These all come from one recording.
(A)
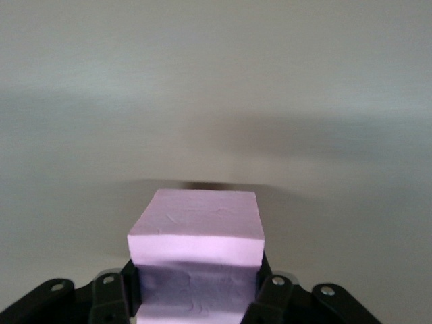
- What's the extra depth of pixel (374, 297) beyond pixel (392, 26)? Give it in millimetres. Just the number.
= 42
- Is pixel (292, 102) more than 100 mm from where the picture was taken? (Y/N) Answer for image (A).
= Y.
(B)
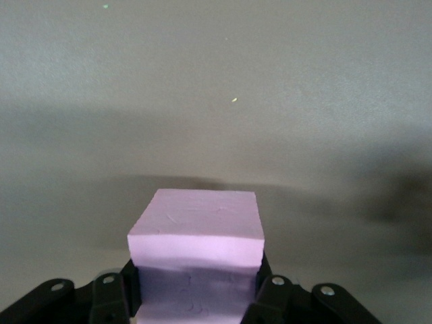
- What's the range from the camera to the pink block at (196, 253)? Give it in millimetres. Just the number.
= 123
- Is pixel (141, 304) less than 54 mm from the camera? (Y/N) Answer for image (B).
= N.
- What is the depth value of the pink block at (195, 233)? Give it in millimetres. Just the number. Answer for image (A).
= 118
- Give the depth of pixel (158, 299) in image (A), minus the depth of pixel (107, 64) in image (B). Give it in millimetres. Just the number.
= -78
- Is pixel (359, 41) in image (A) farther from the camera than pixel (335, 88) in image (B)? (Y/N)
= N.
